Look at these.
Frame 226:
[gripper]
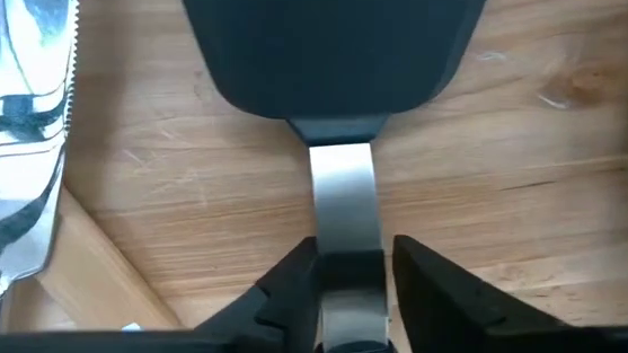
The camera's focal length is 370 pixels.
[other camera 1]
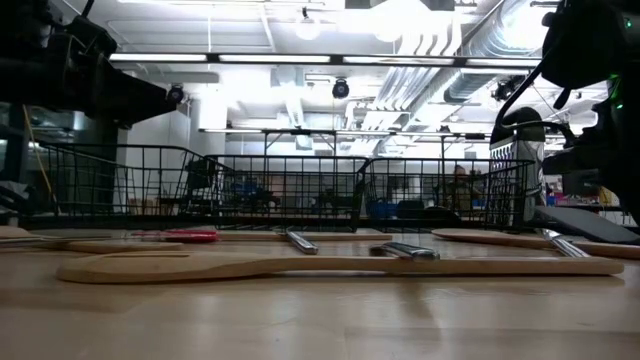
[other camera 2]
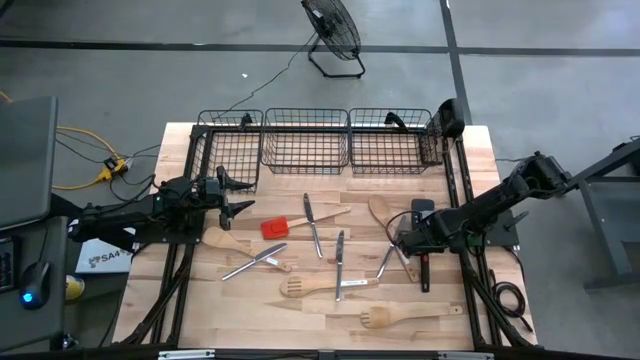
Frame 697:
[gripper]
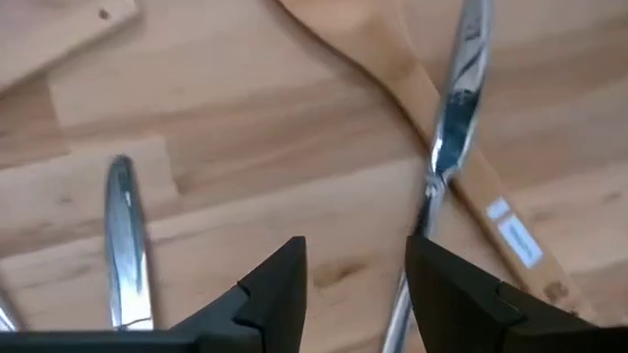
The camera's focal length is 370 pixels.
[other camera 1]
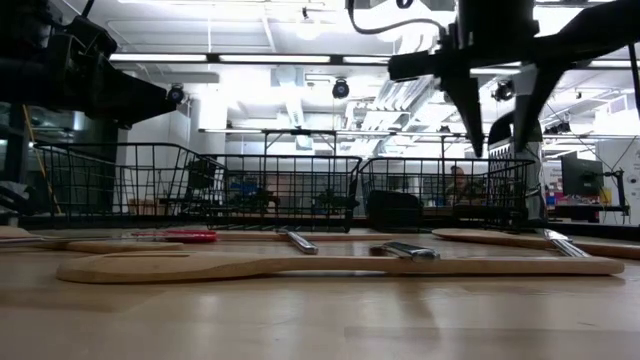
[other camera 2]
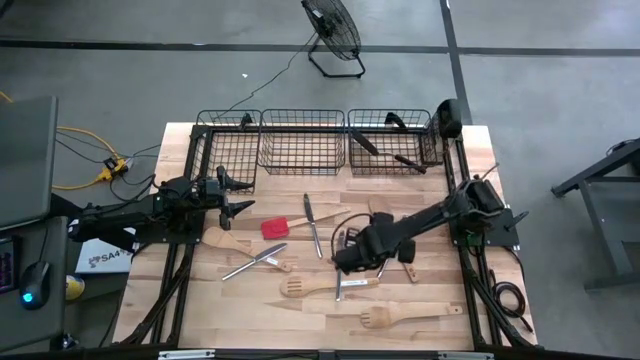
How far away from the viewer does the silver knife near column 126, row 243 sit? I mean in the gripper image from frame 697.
0.20 m
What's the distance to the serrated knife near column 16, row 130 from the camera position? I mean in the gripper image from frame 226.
0.09 m
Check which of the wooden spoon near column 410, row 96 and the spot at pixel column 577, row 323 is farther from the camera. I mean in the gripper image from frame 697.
the wooden spoon near column 410, row 96
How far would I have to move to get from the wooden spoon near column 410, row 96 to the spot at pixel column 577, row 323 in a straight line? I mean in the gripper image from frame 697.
0.16 m
